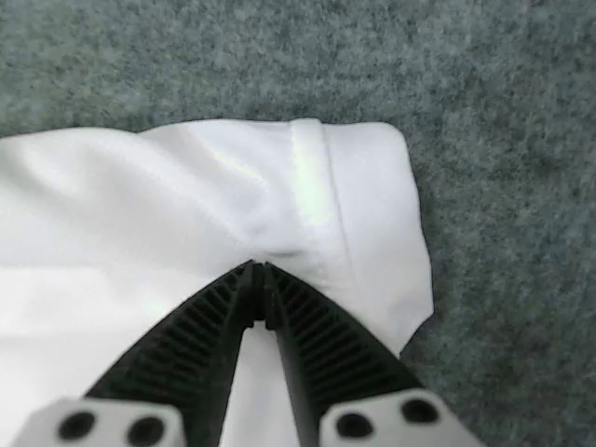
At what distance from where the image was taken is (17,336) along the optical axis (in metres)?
0.119

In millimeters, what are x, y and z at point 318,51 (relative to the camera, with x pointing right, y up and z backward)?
(7, 45, -114)

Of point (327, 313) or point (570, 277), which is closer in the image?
point (327, 313)

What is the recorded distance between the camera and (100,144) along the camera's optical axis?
114mm

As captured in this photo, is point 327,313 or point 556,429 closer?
point 327,313

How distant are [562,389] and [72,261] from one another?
14.8 centimetres

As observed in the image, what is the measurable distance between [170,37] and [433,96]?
72 mm

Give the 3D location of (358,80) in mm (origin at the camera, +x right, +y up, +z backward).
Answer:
(18, 37, -115)

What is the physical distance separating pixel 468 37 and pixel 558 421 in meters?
0.117

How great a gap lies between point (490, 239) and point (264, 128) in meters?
0.071

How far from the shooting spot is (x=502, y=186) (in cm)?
11.8

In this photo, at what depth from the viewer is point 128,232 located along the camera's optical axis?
11.5 cm

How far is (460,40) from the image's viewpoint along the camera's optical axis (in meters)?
0.113

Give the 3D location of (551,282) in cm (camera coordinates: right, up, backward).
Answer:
(7.5, -1.9, -12.2)

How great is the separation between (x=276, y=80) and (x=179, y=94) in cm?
2.7

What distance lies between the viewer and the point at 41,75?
4.53 inches

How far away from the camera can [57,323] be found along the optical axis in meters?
0.119

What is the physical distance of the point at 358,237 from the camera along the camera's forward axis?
4.54 inches

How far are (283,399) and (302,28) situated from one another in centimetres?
10.4

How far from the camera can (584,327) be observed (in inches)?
4.90
